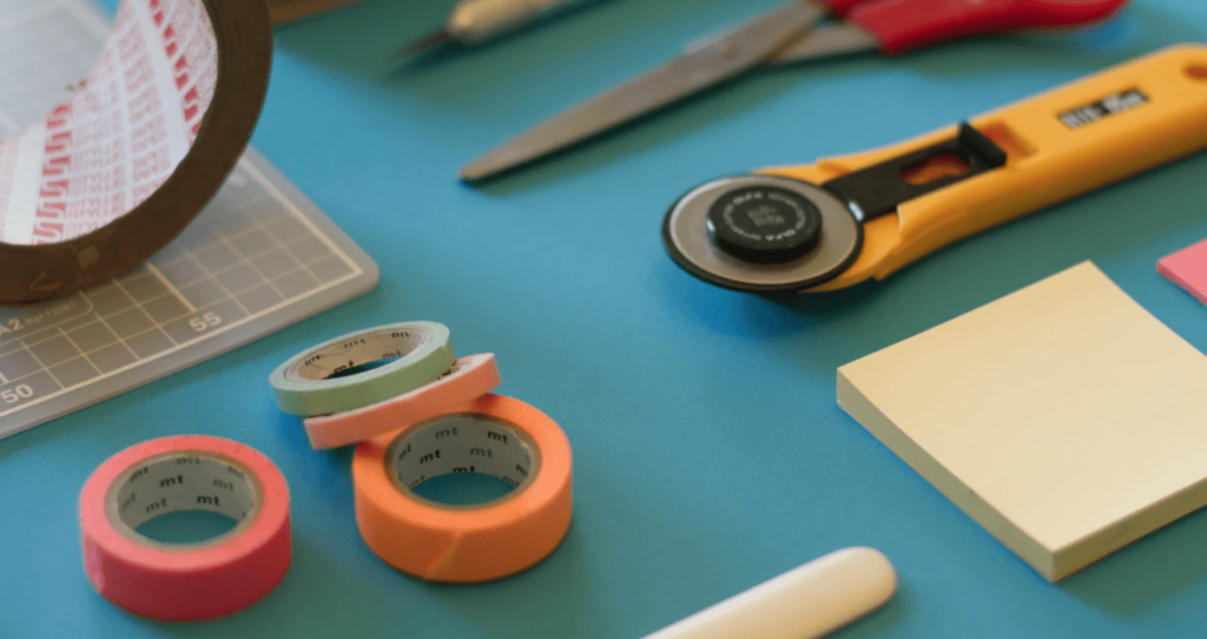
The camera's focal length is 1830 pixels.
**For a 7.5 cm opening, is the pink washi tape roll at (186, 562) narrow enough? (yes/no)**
Yes

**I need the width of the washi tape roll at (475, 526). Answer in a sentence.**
Measured across, the washi tape roll at (475, 526) comes to 4.7 cm.

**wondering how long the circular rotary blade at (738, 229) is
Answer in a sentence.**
Physically, the circular rotary blade at (738, 229) is about 5.0 cm in length.

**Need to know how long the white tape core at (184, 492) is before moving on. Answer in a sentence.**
The real-world length of the white tape core at (184, 492) comes to approximately 3.3 cm.

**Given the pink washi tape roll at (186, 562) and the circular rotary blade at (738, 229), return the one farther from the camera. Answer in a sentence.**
Comparing how far the pink washi tape roll at (186, 562) and the circular rotary blade at (738, 229) are from the camera, the farther is the circular rotary blade.

